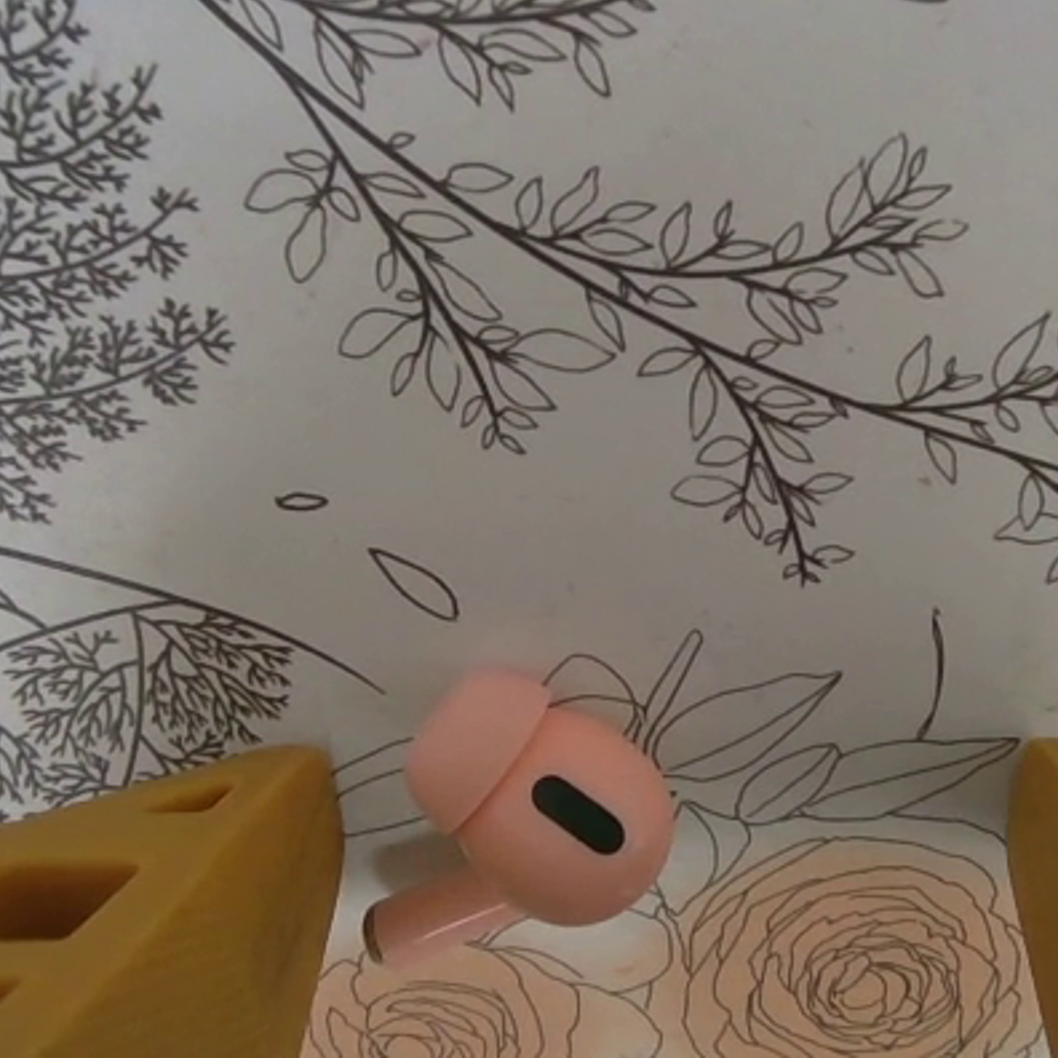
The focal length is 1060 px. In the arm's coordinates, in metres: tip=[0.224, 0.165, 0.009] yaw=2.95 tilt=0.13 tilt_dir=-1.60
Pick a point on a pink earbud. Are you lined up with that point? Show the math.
Pink earbud: at (554, 805)
Going straight down, the gripper lands at: (674, 798)
Gap right in the picture ≈ -0.009 m
Gap up in the picture ≈ 0.008 m
Picture right, in the arm's axes = (cos(yaw), sin(yaw)) = (cos(2.95), sin(2.95)) = (-0.982, 0.190)
Picture up, in the arm's axes = (-sin(yaw), cos(yaw)) = (-0.190, -0.982)
Move = gap right × picture right + gap up × picture up = -0.009 × (-0.982, 0.190) + 0.008 × (-0.190, -0.982) = (0.007, -0.010) m
Goal = tip + move = (0.224, 0.165) + (0.007, -0.010) = (0.231, 0.155) m
Length of the move = √(0.007² + (-0.010)²) = 0.012 m
Lined up (within 0.02 m)? 0.012 < 0.02, so yes
